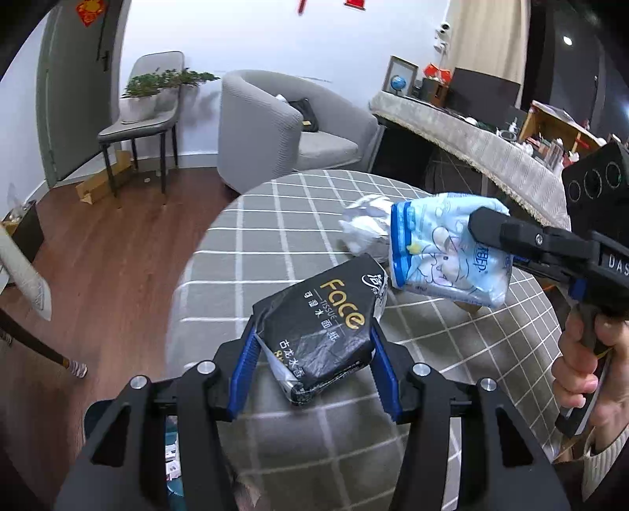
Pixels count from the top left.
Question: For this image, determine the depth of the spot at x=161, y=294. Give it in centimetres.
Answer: About 70.9cm

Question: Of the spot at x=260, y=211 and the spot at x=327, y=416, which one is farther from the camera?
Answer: The spot at x=260, y=211

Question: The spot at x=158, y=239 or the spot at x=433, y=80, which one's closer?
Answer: The spot at x=158, y=239

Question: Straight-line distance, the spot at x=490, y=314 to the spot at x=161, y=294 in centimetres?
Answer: About 87.4cm

